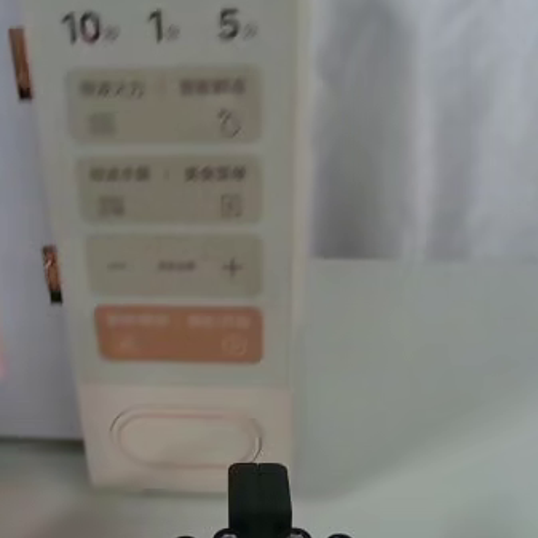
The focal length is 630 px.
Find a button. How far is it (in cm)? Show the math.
Position in the image: (157, 438)
Endpoints: (114, 439), (261, 439)
Size in the image = 261 - 114 = 147 px
True size ≈ 5.7 cm
Depth = focal length * true size / size in the image = 630 * 5.7 / 147 = 24.4 cm
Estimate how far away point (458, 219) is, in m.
0.55
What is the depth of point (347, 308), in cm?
41.5
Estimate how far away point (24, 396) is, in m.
0.26
